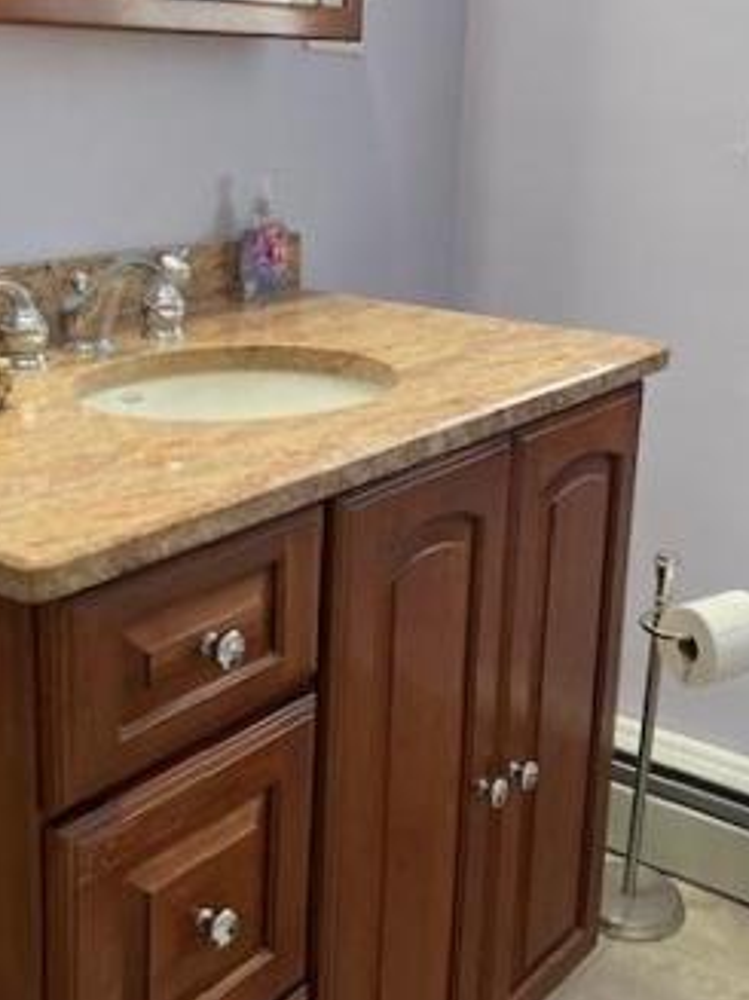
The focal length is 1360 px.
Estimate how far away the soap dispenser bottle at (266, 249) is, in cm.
171.9
